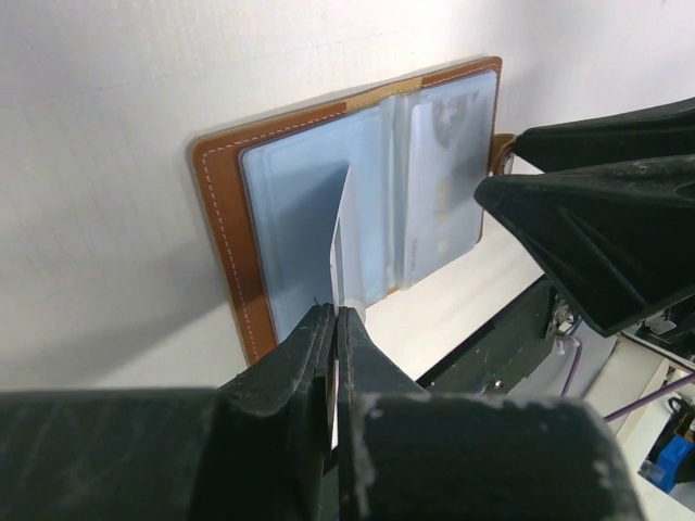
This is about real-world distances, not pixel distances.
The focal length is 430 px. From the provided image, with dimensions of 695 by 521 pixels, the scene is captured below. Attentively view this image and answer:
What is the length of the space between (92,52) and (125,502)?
0.11 meters

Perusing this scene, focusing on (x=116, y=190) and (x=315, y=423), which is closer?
(x=315, y=423)

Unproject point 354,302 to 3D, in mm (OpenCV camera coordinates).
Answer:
(2, 18, 192)

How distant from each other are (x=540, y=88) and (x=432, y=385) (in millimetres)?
207

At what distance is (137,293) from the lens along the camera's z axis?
0.13 metres

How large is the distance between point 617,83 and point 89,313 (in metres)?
0.36

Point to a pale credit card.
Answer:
(339, 250)

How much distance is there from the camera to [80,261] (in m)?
0.12

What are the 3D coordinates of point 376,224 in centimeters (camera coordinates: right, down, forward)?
(1.2, -1.7, 18.8)

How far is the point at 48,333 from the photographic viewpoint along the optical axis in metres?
0.12

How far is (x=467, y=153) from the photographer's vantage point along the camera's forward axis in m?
0.21

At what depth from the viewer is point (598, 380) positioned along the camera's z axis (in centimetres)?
79.4

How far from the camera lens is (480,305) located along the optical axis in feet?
1.02

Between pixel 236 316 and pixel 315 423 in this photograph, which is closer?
pixel 315 423

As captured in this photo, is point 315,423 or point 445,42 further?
point 445,42

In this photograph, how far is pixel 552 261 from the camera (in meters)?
0.18

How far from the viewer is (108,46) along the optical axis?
0.334ft
